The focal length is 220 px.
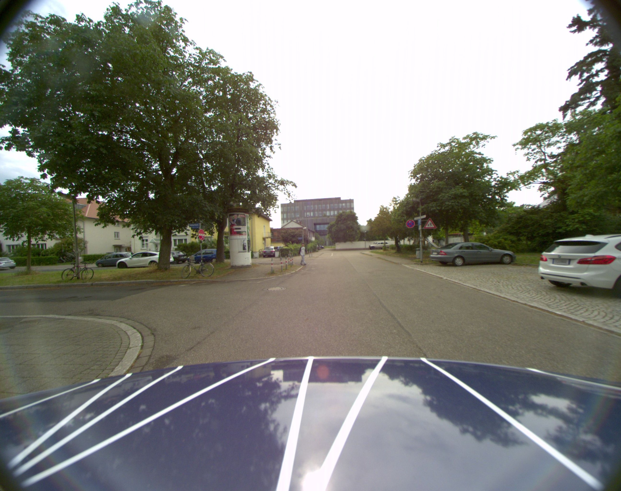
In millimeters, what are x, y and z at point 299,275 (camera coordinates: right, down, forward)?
(-659, 1517, 12082)

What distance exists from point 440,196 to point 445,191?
453 millimetres

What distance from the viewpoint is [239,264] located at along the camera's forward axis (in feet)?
47.7

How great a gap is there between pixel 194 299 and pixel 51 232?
57.1ft

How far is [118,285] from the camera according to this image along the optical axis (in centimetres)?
1077

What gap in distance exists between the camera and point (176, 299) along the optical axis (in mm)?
7363

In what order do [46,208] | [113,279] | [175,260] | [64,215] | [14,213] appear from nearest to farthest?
[113,279], [14,213], [46,208], [64,215], [175,260]

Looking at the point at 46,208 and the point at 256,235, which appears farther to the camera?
the point at 256,235

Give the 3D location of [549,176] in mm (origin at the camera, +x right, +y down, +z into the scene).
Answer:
(18831, -5622, 17266)

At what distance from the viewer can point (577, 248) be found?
19.5 ft

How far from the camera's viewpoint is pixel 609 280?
5.26 metres

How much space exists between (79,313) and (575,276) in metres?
13.6

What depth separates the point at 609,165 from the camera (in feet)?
29.7

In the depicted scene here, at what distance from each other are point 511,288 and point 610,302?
81.2 inches

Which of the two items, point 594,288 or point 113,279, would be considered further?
point 113,279

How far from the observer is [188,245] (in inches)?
1160

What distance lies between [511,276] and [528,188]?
18087 millimetres

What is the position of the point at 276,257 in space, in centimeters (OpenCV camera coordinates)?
(-470, 131, 2898)

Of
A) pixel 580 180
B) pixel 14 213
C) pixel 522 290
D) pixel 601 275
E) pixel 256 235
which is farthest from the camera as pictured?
pixel 256 235

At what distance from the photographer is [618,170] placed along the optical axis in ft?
28.3

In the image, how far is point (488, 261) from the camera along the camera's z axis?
12712 millimetres

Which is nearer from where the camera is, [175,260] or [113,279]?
[113,279]

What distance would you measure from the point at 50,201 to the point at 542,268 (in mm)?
27430
